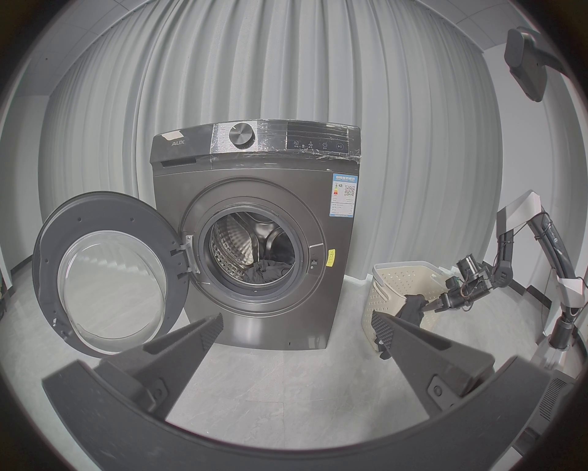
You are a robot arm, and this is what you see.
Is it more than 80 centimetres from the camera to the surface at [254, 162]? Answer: no
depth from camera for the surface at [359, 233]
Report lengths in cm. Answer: Somewhere near 106.5 centimetres.
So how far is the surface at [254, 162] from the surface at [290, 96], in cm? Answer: 73.1 centimetres or so.
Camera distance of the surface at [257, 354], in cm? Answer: 59.1 centimetres.
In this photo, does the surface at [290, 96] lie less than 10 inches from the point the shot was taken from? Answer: no
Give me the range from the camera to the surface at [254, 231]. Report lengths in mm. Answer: 726 millimetres or so.
